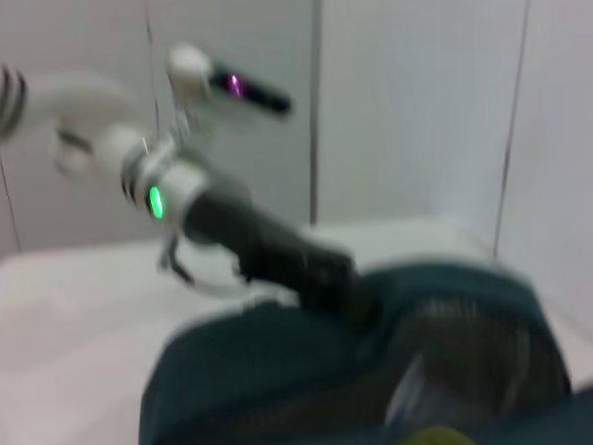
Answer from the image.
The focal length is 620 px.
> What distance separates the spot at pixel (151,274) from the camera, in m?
About 0.709 meters
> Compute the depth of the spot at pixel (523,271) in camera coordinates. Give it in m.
About 0.725 meters
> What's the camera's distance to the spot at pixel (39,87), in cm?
About 46.3 centimeters
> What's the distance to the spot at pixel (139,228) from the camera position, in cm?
About 165.7 centimeters
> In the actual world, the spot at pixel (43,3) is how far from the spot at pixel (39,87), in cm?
About 105.7 centimeters
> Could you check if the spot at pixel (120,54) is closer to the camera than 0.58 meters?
No
